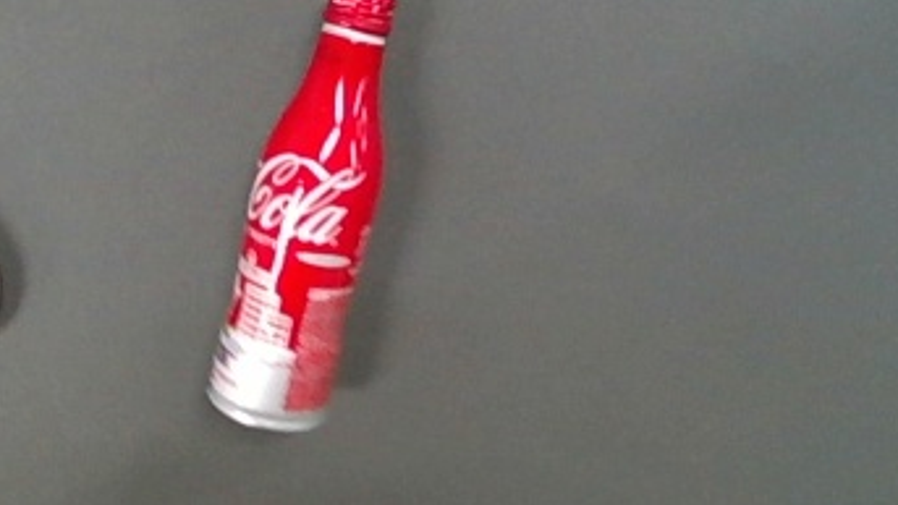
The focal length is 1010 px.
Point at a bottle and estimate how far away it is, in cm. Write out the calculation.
Location: (315, 189)
Edges: (250, 192), (369, 220)
Size in the image = √((369 - 250)² + (220 - 192)²) = 122 px
Real size ≈ 4.9 cm
Depth = focal length · real size / size in the image = 1010 · 4.9 / 122 = 40.6 cm
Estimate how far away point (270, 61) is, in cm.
44.4
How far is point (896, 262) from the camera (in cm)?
45.7
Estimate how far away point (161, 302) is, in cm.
46.4
